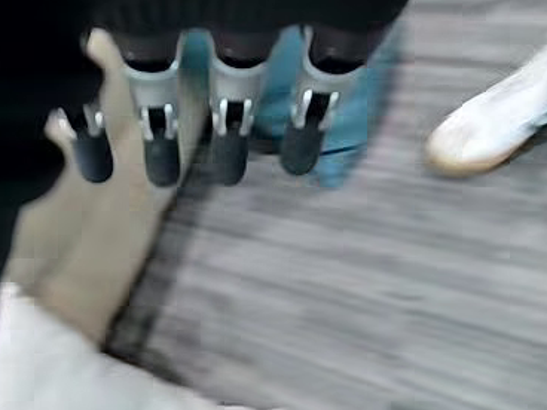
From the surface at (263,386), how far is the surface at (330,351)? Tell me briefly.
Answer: Around 102 mm, point to point.
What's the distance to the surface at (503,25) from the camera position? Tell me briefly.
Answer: Roughly 809 mm.
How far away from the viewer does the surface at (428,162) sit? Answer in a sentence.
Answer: It's roughly 730 mm from the lens.
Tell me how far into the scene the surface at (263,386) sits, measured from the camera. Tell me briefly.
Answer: Somewhere near 616 mm.
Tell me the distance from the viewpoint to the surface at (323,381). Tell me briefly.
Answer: 605 mm.
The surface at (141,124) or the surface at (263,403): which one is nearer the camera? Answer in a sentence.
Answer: The nearer one is the surface at (141,124).
